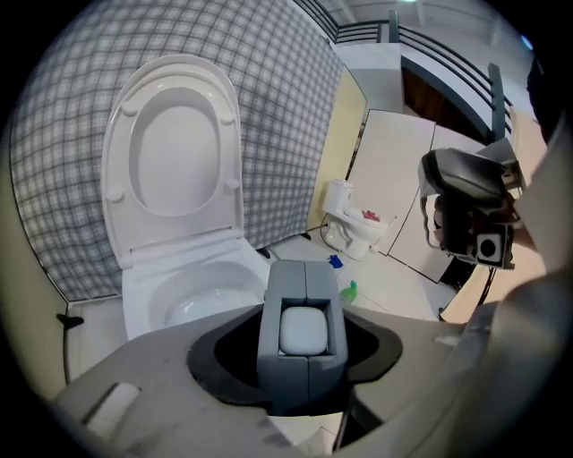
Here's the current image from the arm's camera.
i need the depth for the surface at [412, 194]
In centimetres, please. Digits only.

120.3

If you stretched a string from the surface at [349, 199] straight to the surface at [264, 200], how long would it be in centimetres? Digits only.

89.0

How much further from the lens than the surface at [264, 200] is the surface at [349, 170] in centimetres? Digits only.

76.4

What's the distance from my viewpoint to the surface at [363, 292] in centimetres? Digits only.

87.5

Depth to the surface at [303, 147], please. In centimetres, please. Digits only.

86.0

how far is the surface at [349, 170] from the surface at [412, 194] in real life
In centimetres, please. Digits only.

82.9

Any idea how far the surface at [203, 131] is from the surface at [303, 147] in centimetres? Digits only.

74.1

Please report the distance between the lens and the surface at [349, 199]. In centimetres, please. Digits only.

127.2

